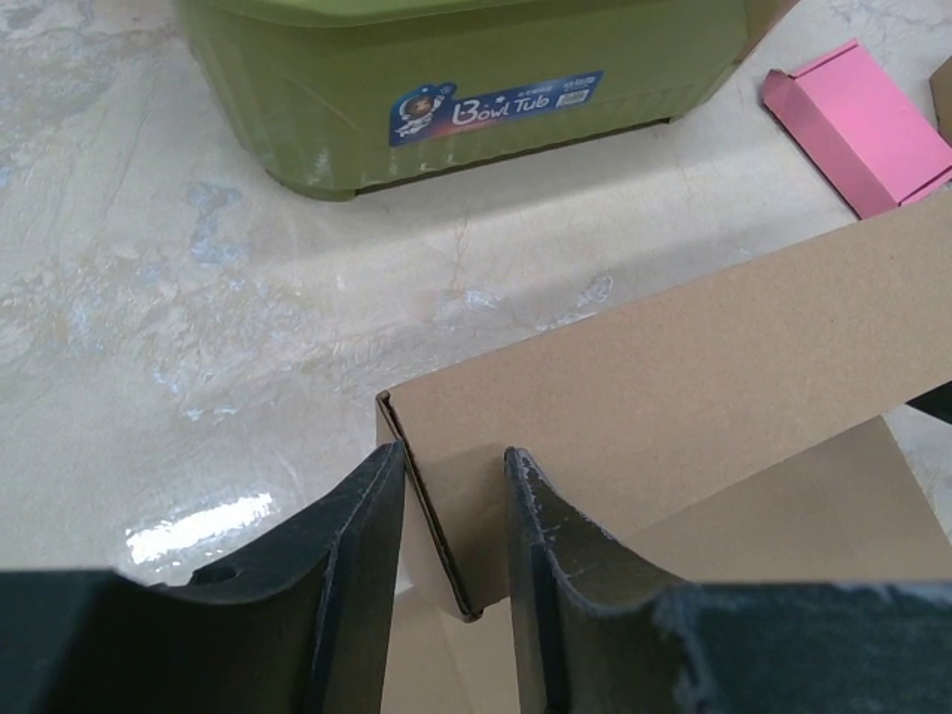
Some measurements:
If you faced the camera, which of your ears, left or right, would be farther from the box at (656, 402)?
right

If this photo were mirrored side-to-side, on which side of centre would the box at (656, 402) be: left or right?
left

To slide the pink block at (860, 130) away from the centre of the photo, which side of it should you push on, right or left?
left

